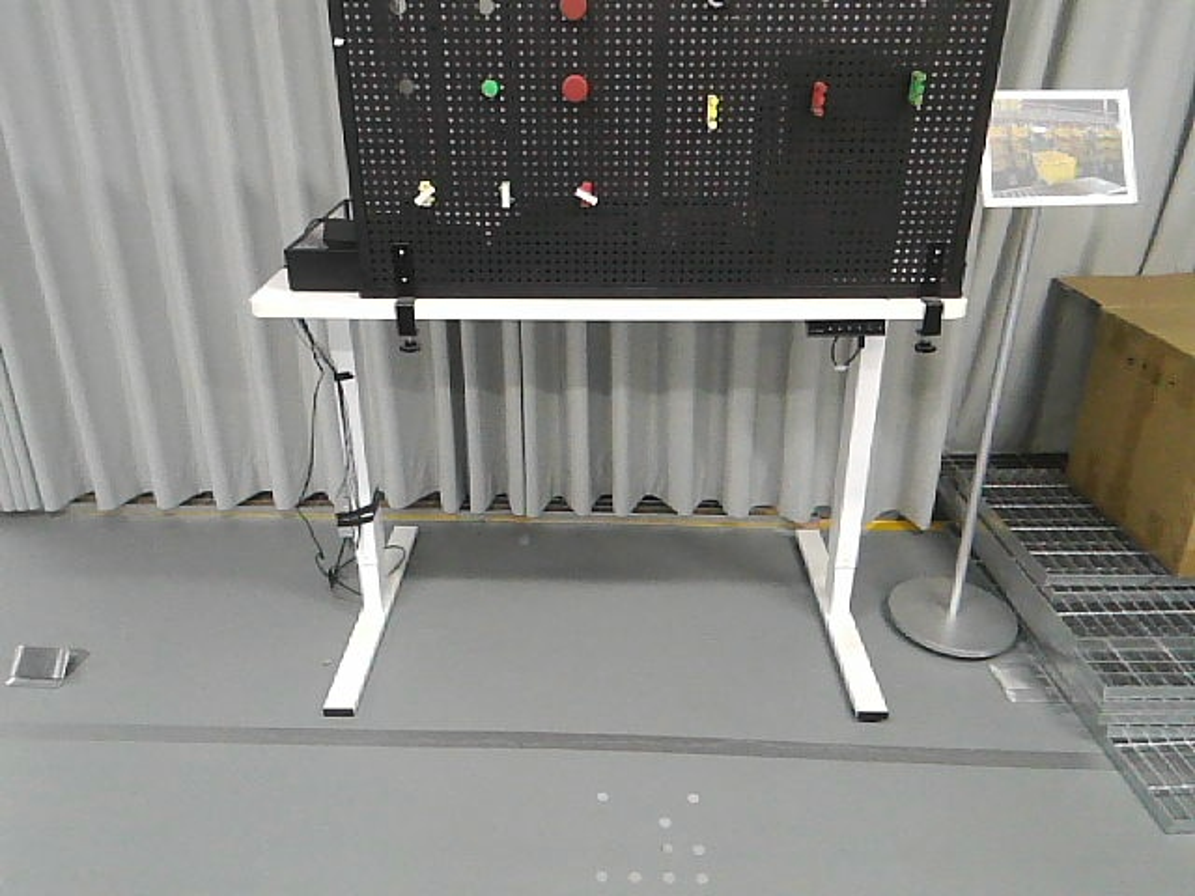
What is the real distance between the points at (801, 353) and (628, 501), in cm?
59.5
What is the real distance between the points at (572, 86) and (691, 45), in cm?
18.5
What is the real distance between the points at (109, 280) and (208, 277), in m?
0.252
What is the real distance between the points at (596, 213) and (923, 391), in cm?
120.6
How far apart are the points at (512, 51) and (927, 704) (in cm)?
147.7
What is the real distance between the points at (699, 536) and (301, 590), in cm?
103.8
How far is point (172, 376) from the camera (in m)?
2.423
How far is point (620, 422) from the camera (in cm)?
232.7
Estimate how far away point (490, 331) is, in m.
2.345
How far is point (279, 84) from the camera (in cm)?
208.4
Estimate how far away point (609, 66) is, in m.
1.370
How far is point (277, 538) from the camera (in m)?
2.545
